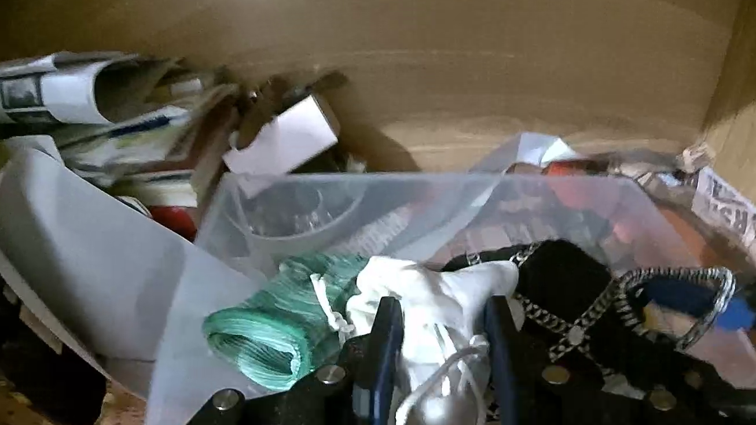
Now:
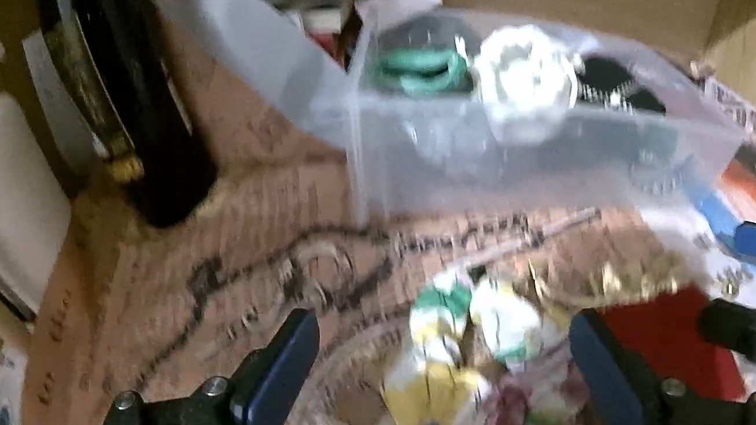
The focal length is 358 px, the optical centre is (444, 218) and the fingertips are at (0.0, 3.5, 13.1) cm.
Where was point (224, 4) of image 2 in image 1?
[48, 195]
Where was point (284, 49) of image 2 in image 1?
[128, 248]
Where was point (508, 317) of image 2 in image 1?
out of view
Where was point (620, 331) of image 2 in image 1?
out of view
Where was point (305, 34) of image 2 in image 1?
[152, 219]
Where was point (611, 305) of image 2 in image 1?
out of view
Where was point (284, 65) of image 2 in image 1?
[133, 270]
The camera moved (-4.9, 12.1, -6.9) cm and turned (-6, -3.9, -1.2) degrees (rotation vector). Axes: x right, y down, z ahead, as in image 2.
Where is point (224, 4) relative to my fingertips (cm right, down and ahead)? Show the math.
Match in image 1: (48, 195)
Lens distortion: too large to triangulate
Depth ≈ 17.6 cm
Right of the camera ≈ -14.9 cm
Down from the camera ≈ -14.6 cm
From the fingertips = (right, down, depth) - fingertips = (-14.9, -14.6, 17.6) - (0.0, 3.5, 13.1) = (-14.9, -18.1, 4.5) cm
Would the fingertips close on that exact spot? no
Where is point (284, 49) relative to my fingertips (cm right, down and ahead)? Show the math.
Match in image 1: (128, 248)
Lens distortion: too large to triangulate
Depth ≈ 21.9 cm
Right of the camera ≈ -11.6 cm
Down from the camera ≈ -12.3 cm
From the fingertips = (right, down, depth) - fingertips = (-11.6, -12.3, 21.9) - (0.0, 3.5, 13.1) = (-11.6, -15.8, 8.8) cm
Would the fingertips close on that exact spot? no
